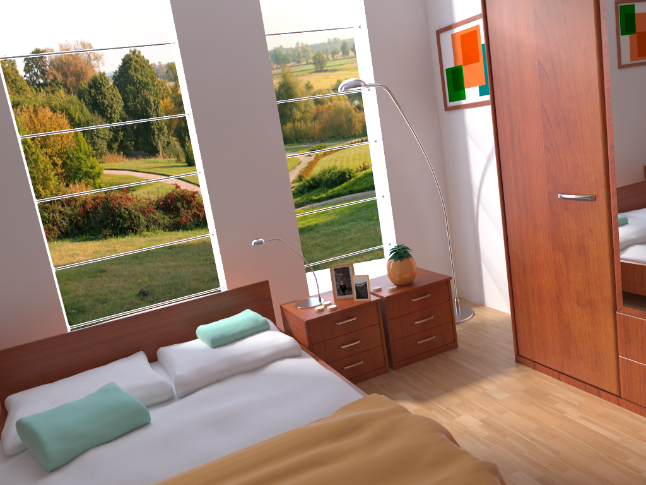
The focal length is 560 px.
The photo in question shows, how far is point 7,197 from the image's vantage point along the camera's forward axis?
111 inches

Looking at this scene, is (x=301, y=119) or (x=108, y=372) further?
(x=301, y=119)

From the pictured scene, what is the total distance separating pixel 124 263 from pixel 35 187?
97 cm

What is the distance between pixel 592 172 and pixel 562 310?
0.67 m

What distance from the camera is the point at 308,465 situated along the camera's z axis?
5.70 feet

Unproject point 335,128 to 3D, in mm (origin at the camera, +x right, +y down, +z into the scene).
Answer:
(120, -1108, 5446)

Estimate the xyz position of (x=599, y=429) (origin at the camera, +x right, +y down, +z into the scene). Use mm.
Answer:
(1111, 751, 2247)

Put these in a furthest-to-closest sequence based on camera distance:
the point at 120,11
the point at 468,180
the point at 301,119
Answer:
the point at 301,119 > the point at 120,11 > the point at 468,180

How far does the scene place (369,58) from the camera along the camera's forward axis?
141 inches

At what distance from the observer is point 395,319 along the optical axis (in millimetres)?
3040

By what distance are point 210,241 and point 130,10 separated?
215 centimetres

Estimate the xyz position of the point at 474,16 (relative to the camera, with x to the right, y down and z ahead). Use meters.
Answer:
(0.89, -1.32, 3.28)

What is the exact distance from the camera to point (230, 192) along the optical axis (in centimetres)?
329

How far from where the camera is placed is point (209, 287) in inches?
213

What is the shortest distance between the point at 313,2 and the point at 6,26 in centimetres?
261

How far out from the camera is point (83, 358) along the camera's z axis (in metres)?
2.83

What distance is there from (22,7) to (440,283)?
3.99m

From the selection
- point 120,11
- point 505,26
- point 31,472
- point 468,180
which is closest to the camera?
point 31,472

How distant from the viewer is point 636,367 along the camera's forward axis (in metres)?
2.27

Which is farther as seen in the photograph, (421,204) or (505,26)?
(421,204)

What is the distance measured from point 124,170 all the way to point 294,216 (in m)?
2.27

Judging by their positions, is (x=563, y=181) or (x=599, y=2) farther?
(x=563, y=181)

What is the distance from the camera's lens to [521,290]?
278 centimetres
